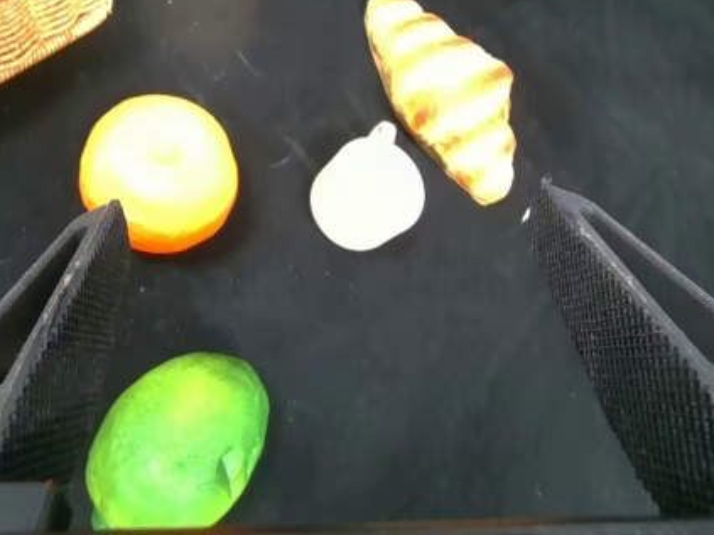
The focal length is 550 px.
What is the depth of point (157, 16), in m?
0.324
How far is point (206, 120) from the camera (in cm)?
25.5
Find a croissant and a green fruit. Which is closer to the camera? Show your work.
Croissant: pixel (448, 81), depth: about 32.8 cm
Green fruit: pixel (181, 436), depth: about 20.0 cm
Comparison: 20.0 < 32.8
Closer to the camera: green fruit
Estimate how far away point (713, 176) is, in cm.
45.1
